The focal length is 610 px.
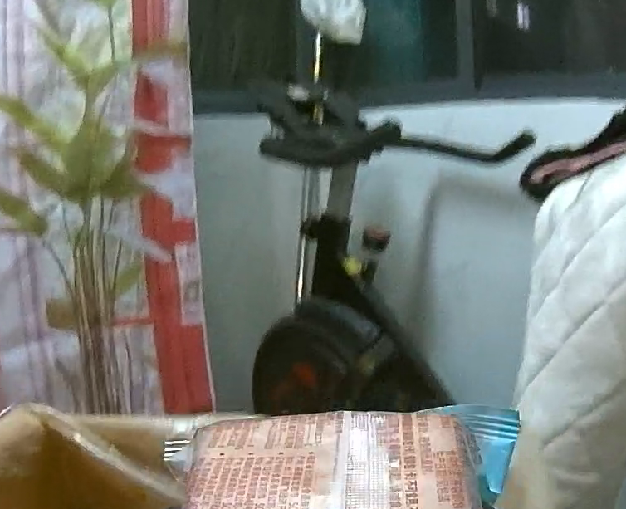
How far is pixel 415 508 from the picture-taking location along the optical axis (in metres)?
0.112

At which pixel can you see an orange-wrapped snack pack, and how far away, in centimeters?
(334, 479), 12.1 centimeters

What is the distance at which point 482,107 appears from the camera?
1248 mm

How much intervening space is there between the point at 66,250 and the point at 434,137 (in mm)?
823

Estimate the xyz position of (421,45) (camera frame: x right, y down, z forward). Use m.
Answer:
(0.273, -0.552, 1.539)

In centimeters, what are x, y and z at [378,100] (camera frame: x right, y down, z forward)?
(16.5, -40.7, 158.5)

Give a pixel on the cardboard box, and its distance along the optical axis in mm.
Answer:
[68, 471], 341 mm

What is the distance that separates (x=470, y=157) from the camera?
1.231 meters

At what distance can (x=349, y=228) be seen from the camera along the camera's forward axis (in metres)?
1.227

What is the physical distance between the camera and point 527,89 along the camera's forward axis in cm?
127.7

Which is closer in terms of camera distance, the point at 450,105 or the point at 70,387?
the point at 70,387

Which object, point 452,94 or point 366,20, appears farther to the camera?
point 366,20

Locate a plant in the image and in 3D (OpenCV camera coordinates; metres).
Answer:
(93, 188), at (-0.360, -0.117, 0.981)

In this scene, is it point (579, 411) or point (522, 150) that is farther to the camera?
point (522, 150)

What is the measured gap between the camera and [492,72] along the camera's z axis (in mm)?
1374

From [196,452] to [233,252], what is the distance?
4.706 feet

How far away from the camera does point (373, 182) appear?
1508mm

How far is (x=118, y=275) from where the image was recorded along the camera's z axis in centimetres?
102.1

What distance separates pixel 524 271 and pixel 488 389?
27.4 cm

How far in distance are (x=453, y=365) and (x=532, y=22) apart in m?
0.804
